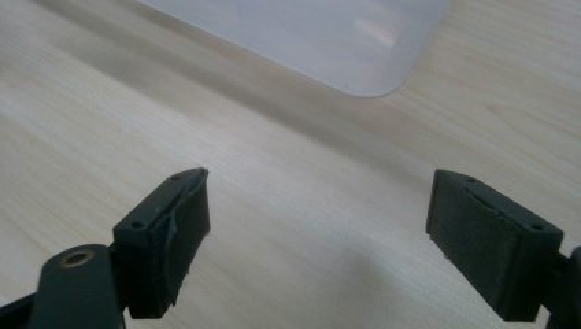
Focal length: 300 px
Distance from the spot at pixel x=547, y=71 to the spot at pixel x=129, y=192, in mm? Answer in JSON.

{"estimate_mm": 244}

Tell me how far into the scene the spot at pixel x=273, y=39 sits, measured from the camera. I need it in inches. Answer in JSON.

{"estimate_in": 7.3}

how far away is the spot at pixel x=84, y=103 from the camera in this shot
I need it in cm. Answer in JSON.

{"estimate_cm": 16.2}

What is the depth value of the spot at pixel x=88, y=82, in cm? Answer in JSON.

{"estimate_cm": 16.8}

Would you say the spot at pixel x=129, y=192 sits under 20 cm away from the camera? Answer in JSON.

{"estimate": true}

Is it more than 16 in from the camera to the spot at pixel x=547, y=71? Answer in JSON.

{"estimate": false}

